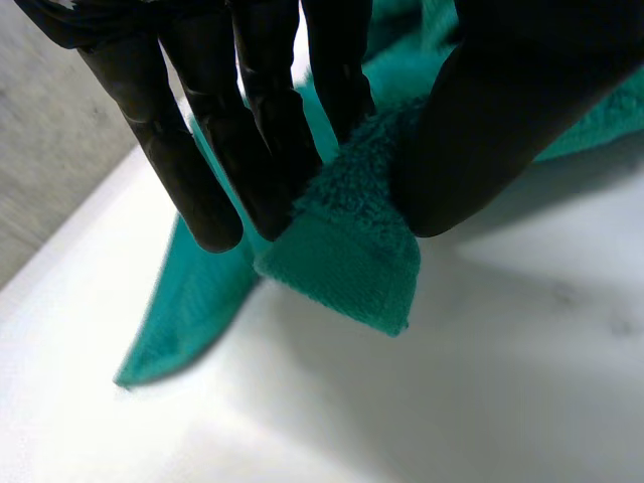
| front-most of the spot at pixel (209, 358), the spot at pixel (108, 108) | The spot at pixel (209, 358) |
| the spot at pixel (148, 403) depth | 18.1 centimetres |
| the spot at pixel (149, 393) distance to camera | 18.5 centimetres |
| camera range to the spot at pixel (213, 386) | 16.4 centimetres |
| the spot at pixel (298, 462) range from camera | 12.3 centimetres |
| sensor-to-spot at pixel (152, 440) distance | 16.3 centimetres |
